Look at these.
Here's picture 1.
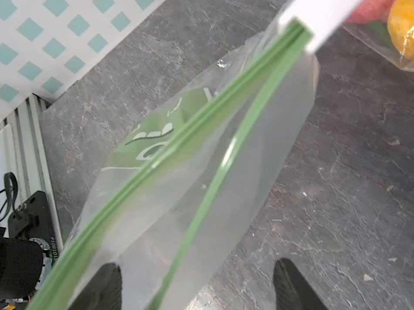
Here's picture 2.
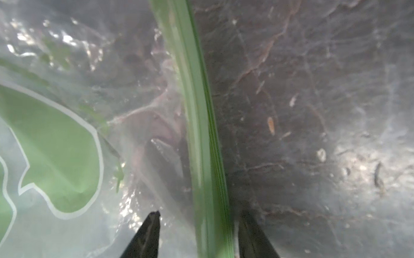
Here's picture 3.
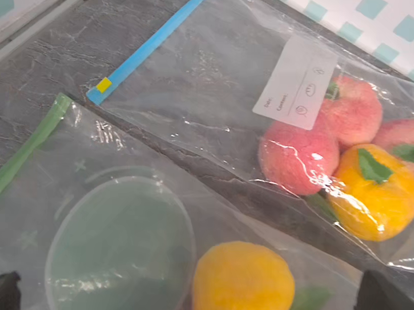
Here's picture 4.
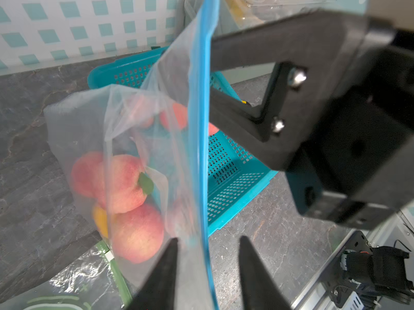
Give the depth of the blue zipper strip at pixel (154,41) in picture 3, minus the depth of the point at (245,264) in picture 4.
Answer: 27.8 cm.
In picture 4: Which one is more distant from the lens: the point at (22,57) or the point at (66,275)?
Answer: The point at (22,57).
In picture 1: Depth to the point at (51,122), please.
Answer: 49.3 cm.
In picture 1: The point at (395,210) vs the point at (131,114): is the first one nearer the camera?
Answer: Yep.
